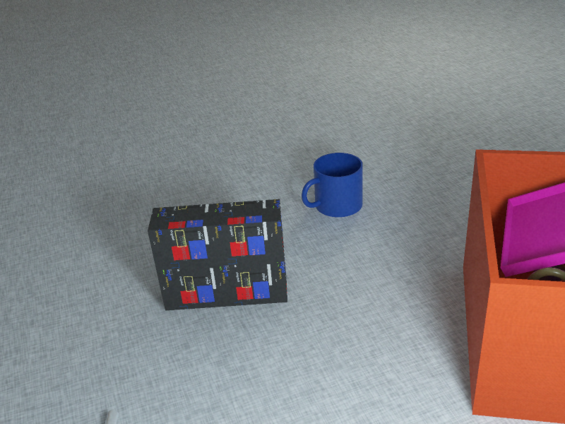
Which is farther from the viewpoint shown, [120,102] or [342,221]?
[120,102]

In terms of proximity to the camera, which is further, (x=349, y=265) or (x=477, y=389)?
(x=349, y=265)

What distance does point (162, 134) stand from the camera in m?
1.568

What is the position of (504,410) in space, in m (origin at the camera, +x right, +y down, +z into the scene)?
(0.279, 0.250, 0.843)

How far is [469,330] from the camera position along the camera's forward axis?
947 mm

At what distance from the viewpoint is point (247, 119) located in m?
1.603

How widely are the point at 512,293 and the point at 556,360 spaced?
0.375 feet

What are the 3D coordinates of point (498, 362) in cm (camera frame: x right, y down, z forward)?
(25.7, 18.0, 79.9)

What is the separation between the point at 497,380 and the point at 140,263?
0.630 metres

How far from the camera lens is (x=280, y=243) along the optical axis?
3.253 feet

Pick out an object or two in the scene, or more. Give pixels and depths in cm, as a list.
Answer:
- mug (336, 189): 120.8 cm
- box (219, 254): 100.0 cm

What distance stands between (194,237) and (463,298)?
1.392 ft

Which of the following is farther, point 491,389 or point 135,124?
point 135,124

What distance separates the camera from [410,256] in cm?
113.2

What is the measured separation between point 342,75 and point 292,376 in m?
1.049

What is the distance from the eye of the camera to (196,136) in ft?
5.087

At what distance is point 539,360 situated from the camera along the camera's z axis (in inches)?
30.92

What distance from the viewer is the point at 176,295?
1.043m
